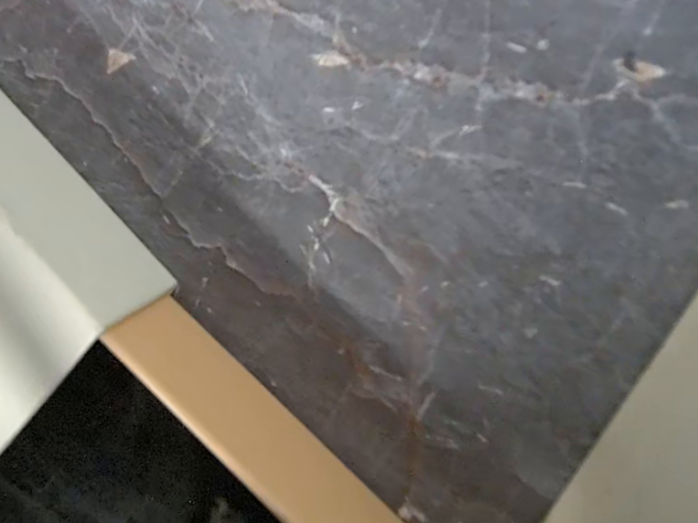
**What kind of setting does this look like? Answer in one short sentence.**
It looks like an indoor spot with pale, smooth panels on either side.

**Tell me if point (364, 152) is nearer to the camera than 250 mm.**
Yes

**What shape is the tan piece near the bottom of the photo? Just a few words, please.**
A long, straight strip

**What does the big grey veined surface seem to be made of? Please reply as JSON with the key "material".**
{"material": "marble or marble-look stone"}

**Distance of the spot located at (277, 439) from the lens? Reply in plain English.**
That's 107 mm.

